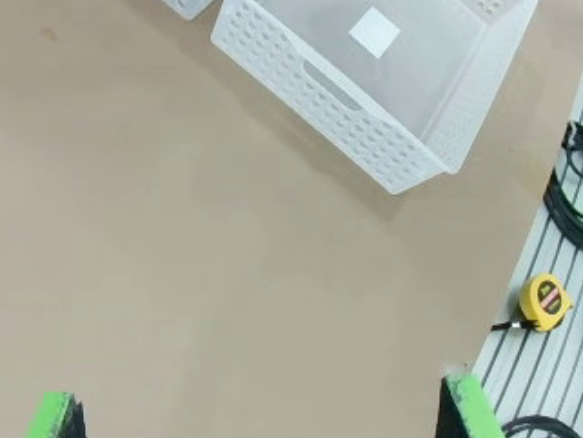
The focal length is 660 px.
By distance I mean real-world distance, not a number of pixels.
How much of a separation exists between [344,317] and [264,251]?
7.4 cm

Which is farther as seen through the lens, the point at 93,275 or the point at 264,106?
the point at 264,106

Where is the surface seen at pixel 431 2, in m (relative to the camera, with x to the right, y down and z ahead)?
(0.143, -0.212, 0.621)

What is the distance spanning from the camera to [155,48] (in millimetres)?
473

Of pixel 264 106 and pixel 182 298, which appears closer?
pixel 182 298

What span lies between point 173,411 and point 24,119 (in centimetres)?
21.6

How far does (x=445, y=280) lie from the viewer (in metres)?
0.514

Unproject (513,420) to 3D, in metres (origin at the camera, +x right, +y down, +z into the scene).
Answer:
(0.246, 0.221, 0.675)

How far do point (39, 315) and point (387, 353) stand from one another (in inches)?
9.64

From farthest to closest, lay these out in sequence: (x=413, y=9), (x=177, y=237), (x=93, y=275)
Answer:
(x=413, y=9)
(x=177, y=237)
(x=93, y=275)

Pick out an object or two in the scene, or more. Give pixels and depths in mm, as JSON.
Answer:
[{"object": "yellow tape measure", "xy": [542, 304], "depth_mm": 696}]

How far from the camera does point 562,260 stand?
79.0 centimetres

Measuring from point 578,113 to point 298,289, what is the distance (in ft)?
2.095

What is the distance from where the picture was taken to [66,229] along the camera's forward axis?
15.77 inches

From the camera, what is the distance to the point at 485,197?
22.24 inches

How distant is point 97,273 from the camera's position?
1.312 feet

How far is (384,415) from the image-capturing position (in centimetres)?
45.2

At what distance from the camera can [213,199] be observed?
452 millimetres
